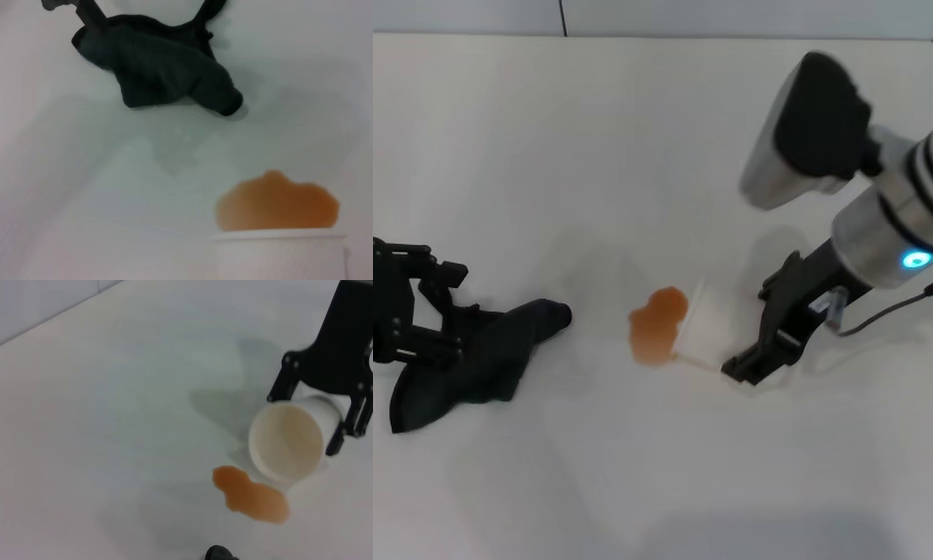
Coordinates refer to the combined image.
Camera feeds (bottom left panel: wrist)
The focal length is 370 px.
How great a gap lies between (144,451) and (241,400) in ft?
0.471

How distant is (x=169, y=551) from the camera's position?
0.929ft

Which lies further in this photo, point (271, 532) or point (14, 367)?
point (14, 367)

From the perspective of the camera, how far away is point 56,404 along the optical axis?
0.398 m

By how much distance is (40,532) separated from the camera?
28.4 centimetres

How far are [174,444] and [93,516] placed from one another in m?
0.110

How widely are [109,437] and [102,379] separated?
0.099 meters

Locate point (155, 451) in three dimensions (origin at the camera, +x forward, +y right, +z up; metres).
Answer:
(0.362, -0.031, -0.031)

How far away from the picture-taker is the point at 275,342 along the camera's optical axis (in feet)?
1.827

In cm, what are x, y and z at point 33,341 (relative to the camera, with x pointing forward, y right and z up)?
(48.8, -20.1, 10.4)

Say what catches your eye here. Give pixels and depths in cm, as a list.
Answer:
- blotch [252, 495]: 33.3 cm

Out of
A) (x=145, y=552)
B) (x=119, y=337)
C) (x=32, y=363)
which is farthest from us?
(x=119, y=337)

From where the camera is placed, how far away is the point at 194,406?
420 millimetres

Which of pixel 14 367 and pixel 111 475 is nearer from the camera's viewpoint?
pixel 111 475

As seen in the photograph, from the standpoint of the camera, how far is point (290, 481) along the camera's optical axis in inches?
13.23

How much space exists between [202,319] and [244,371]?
149mm

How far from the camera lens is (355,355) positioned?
0.973 ft

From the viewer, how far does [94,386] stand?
1.413 feet
